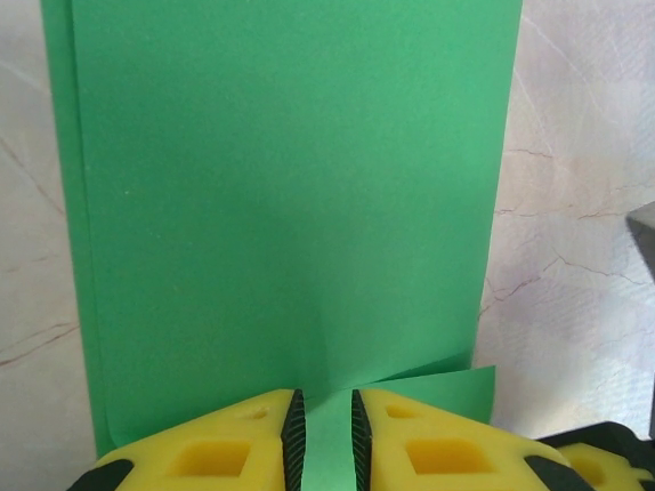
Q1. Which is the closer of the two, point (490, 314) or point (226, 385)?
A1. Point (226, 385).

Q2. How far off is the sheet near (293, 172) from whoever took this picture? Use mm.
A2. 81 millimeters.

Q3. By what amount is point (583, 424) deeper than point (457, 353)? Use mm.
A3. 77 millimeters.

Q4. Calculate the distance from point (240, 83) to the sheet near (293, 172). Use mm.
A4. 18 millimeters.

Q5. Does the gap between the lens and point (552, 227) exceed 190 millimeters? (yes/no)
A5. No.

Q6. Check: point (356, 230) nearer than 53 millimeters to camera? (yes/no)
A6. No.

